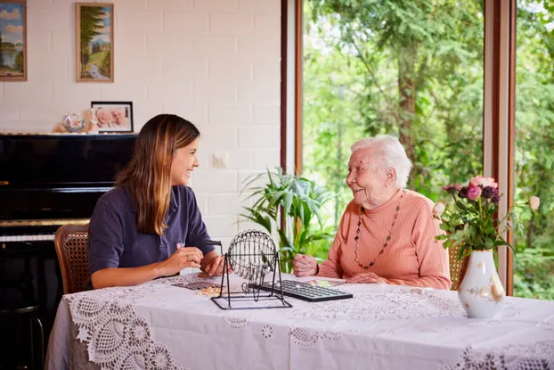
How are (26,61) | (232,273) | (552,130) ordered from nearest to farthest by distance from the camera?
(232,273)
(552,130)
(26,61)

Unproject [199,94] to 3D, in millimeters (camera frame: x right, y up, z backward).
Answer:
(-492, 573, -4617)

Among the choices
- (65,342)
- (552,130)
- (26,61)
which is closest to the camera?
(65,342)

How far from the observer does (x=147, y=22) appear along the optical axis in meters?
4.56

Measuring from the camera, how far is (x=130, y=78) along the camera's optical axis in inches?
179

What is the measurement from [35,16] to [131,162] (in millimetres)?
2182

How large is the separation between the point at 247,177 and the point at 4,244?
4.98 feet

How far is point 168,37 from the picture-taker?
4.59m

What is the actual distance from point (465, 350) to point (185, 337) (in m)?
0.76

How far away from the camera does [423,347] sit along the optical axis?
5.28 ft

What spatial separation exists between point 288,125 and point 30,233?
5.78 ft

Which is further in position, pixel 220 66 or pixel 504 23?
pixel 220 66

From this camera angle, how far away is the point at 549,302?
2033mm

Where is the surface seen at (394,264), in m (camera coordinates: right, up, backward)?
(0.42, -0.28, -2.62)

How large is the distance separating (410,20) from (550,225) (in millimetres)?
1421

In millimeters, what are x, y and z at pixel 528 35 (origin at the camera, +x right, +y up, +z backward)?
(1304, 776, -3791)

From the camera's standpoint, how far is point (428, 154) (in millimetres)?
4211

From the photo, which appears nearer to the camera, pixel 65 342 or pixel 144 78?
pixel 65 342

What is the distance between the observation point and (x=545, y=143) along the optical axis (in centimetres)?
374

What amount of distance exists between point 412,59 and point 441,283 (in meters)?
2.09

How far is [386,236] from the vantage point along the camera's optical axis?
2.68m

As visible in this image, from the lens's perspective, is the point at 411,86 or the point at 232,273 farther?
the point at 411,86

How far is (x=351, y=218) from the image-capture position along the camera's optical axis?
9.37ft
